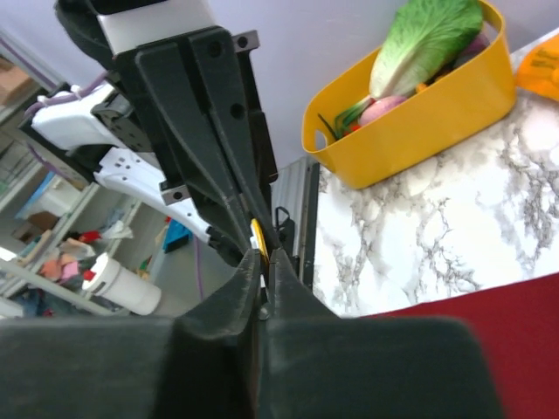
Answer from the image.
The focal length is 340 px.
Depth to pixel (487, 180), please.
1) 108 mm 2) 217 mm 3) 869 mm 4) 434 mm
4
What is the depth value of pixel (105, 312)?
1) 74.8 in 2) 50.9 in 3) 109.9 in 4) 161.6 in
1
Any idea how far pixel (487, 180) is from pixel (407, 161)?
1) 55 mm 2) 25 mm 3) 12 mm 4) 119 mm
4
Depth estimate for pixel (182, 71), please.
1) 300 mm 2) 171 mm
2
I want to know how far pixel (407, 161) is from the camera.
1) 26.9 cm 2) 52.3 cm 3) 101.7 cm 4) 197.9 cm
2
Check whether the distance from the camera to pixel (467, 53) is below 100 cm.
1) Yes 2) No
1
